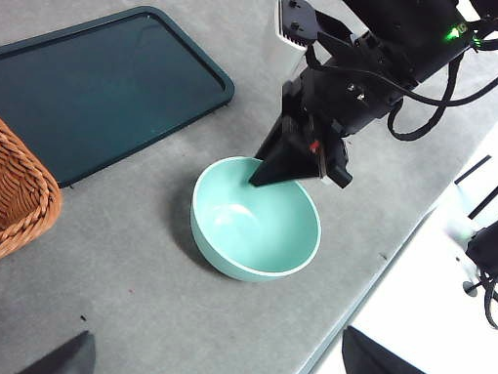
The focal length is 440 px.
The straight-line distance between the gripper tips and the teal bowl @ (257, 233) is 32.1 centimeters.
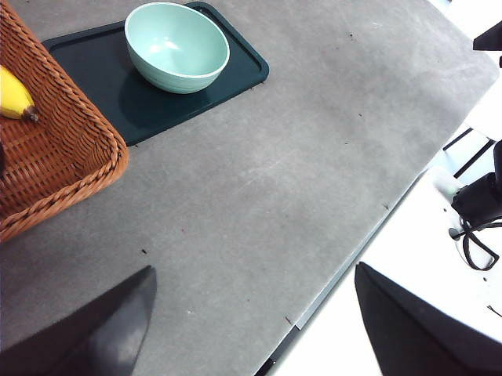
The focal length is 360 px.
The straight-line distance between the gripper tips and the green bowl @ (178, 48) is 42.7 centimeters.
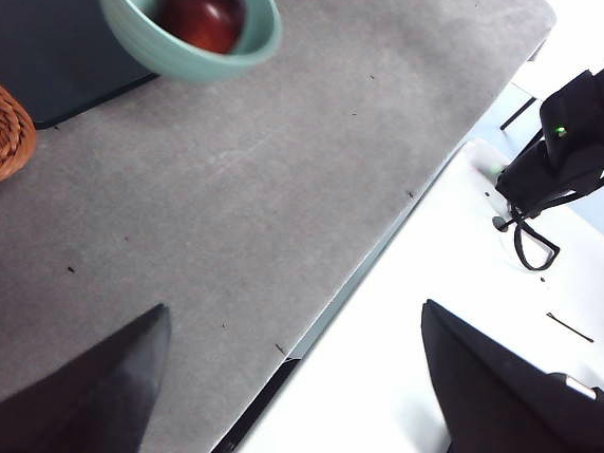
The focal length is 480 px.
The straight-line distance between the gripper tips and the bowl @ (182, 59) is 26.2 centimeters.
